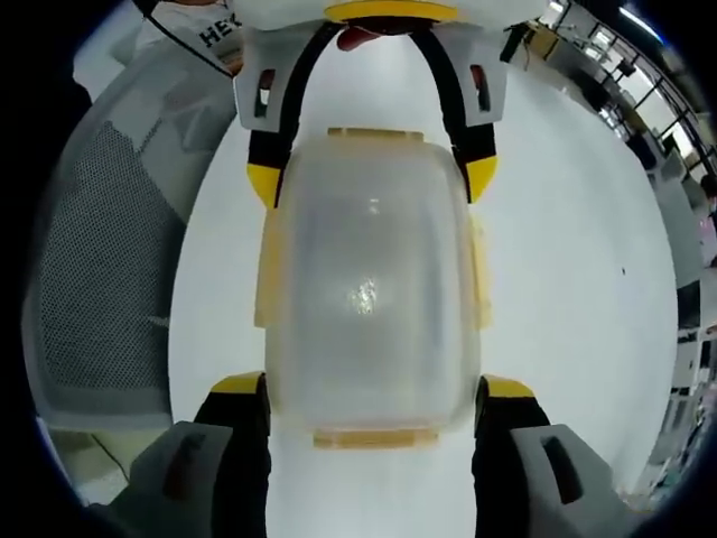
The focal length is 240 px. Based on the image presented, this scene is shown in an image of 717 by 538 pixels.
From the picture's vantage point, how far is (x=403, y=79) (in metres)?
0.25

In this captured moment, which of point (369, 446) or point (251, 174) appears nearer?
point (369, 446)

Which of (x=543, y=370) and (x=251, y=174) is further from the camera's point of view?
(x=543, y=370)

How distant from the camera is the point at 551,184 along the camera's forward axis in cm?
22.4

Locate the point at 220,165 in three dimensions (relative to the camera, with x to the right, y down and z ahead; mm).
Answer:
(-164, -122, 209)

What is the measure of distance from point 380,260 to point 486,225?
0.15 m

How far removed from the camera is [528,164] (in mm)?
228

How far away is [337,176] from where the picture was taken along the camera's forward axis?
0.12m

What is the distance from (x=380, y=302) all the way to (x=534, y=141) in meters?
0.34

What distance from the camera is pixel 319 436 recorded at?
94 mm

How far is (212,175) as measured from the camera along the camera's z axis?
0.677 feet

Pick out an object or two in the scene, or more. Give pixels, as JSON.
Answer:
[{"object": "white shirt", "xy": [196, 25]}, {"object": "mesh chair", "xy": [101, 258]}]

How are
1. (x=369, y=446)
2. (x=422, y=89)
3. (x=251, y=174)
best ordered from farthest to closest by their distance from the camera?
(x=422, y=89) > (x=251, y=174) > (x=369, y=446)

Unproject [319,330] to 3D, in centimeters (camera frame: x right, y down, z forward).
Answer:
(-2.1, 2.5, 10.4)

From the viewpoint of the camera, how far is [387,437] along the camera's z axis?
0.10 m

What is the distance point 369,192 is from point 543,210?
0.23 meters

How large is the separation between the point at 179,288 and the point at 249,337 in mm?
94

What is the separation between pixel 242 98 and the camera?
7.4 centimetres
